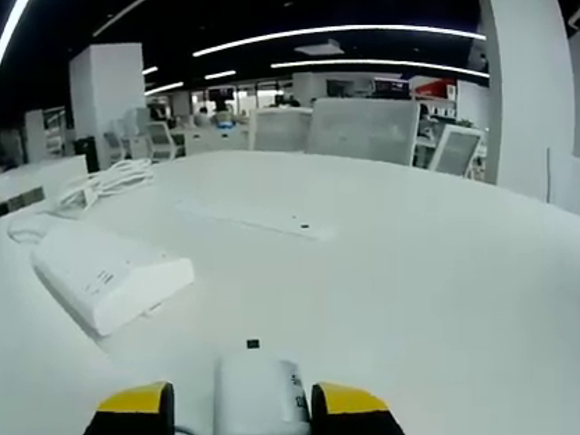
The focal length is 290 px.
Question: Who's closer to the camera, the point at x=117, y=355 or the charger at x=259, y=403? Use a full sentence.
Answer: Between the charger at x=259, y=403 and the point at x=117, y=355, the nearer to the camera turns out to be the charger at x=259, y=403.

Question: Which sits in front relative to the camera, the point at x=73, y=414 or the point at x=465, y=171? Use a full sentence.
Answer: In the comparison between the point at x=73, y=414 and the point at x=465, y=171, the closer to the camera is the point at x=73, y=414.

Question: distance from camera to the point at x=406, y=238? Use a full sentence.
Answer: From where the picture was taken, the point at x=406, y=238 is about 0.319 m away.

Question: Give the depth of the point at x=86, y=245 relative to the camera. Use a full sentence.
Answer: The estimated depth of the point at x=86, y=245 from the camera is 0.227 m.

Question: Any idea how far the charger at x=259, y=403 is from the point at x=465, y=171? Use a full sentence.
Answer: The 3D distance between the charger at x=259, y=403 and the point at x=465, y=171 comes to 1.760 m.

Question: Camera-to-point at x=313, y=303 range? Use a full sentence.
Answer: Judging by eye, the point at x=313, y=303 is 0.208 m from the camera.

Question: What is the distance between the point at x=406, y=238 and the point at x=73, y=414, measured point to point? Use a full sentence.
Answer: Between the point at x=406, y=238 and the point at x=73, y=414, the distance is 0.343 m.

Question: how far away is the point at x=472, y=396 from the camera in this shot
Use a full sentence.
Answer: The picture puts the point at x=472, y=396 at a depth of 0.122 m.

